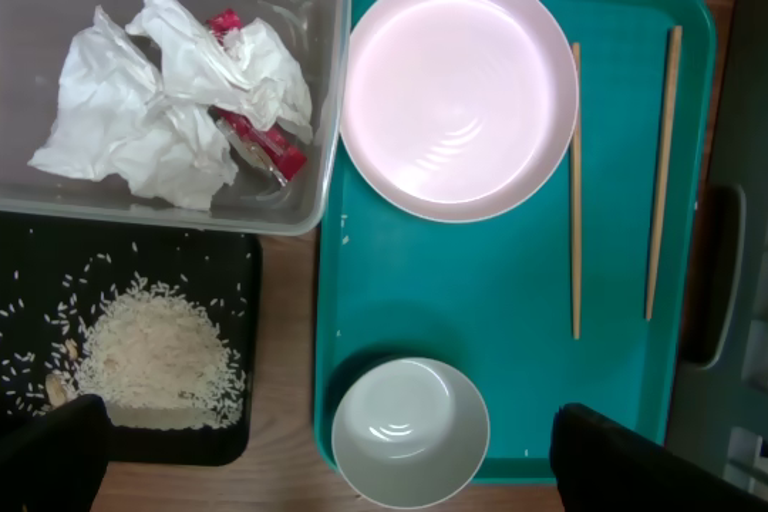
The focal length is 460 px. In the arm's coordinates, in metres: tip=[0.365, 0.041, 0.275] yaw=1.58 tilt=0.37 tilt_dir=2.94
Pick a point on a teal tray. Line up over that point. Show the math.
Teal tray: at (450, 292)
Where the gripper would land: (304, 267)
Gap right in the picture: about 0.121 m
Gap up in the picture: about -0.021 m
Picture right, in the arm's axes = (cos(yaw), sin(yaw)) = (cos(1.58), sin(1.58)) = (-0.009, 1.000)
Picture up, in the arm's axes = (-sin(yaw), cos(yaw)) = (-1.000, -0.009)
Move = gap right * picture right + gap up * picture up = 0.121 * (-0.009, 1.000) + (-0.021) * (-1.000, -0.009) = (0.020, 0.121) m
Target = tip + move = (0.365, 0.041) + (0.020, 0.121) = (0.385, 0.162) m
Length of the move = sqrt(0.020^2 + 0.121^2) = 0.123 m
Already lined up (within 0.02 m)? 0.123 >= 0.02, so no
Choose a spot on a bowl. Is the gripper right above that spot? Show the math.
Bowl: at (411, 417)
Where the gripper would land: (304, 267)
Gap right in the picture: about 0.091 m
Gap up in the picture: about -0.129 m
Picture right, in the arm's axes = (cos(yaw), sin(yaw)) = (cos(1.58), sin(1.58)) = (-0.009, 1.000)
Picture up, in the arm's axes = (-sin(yaw), cos(yaw)) = (-1.000, -0.009)
Move = gap right * picture right + gap up * picture up = 0.091 * (-0.009, 1.000) + (-0.129) * (-1.000, -0.009) = (0.128, 0.092) m
Target = tip + move = (0.365, 0.041) + (0.128, 0.092) = (0.493, 0.133) m
Length of the move = sqrt(0.128^2 + 0.092^2) = 0.158 m
Lined up (within 0.02 m)? 0.158 >= 0.02, so no
